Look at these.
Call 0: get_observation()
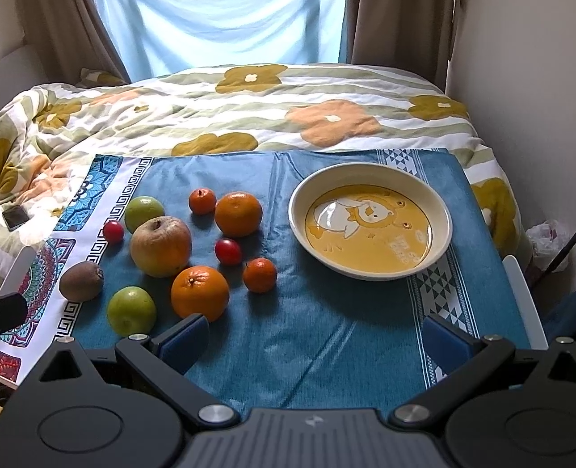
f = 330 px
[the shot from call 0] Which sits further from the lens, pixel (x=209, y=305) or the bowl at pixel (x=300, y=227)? The bowl at pixel (x=300, y=227)
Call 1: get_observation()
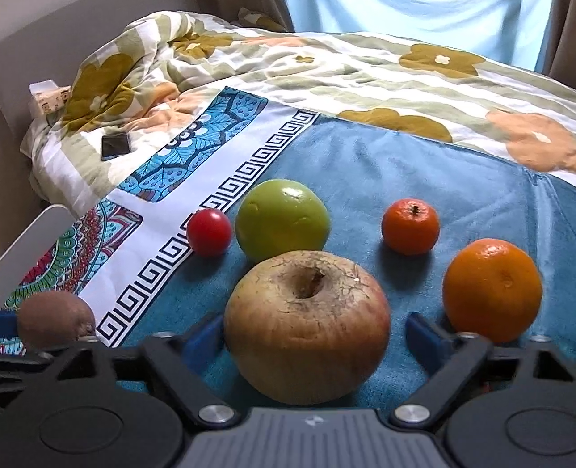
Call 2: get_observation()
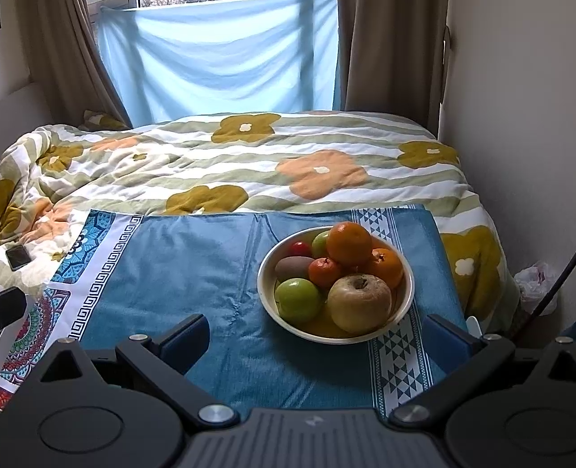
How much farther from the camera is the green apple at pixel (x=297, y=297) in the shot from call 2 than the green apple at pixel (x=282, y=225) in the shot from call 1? 191 millimeters
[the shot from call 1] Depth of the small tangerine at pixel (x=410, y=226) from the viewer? 193 millimeters
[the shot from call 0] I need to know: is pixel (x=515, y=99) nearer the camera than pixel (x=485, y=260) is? No
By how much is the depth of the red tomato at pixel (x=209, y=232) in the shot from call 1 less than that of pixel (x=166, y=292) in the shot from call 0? 146 millimeters
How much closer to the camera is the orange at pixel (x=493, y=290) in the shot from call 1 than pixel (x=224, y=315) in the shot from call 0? 198 millimeters
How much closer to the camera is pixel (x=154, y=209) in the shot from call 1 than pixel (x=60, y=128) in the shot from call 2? 1102 millimeters
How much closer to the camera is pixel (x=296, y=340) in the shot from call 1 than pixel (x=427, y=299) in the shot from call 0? 236 millimeters
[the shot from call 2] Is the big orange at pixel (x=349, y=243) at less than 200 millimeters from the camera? No
